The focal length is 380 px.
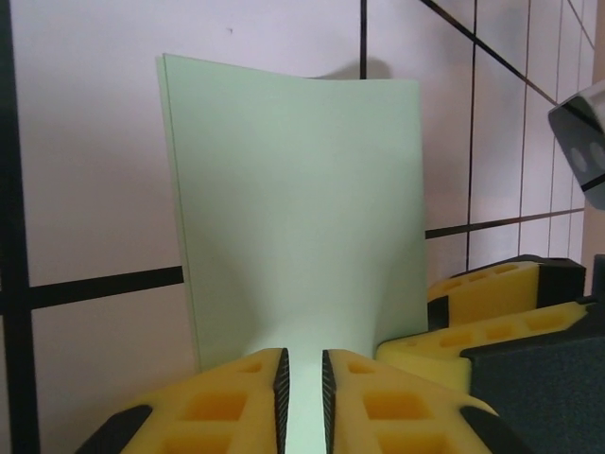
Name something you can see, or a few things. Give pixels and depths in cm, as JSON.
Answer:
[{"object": "paper", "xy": [294, 189], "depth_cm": 10.8}]

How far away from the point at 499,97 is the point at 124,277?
0.24 m

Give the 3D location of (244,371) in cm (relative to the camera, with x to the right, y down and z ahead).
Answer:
(-1.2, 3.0, 7.9)

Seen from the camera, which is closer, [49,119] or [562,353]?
[49,119]

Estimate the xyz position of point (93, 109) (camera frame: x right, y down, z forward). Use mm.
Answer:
(-39, -23, 70)

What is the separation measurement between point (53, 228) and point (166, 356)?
0.04 meters

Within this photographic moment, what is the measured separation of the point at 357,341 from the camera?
5.22 inches

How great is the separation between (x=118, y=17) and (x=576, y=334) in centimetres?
12.7

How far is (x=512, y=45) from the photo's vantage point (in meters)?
0.24

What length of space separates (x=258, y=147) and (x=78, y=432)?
0.242 ft

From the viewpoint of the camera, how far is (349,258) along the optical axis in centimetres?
12.7

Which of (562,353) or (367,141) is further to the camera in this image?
(367,141)

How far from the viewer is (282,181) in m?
0.10

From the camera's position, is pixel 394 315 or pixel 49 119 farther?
pixel 394 315

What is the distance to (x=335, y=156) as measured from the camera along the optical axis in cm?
11.9

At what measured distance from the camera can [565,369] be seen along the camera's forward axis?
0.302 feet

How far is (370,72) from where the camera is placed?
0.13 metres

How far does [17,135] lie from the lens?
0.203 feet
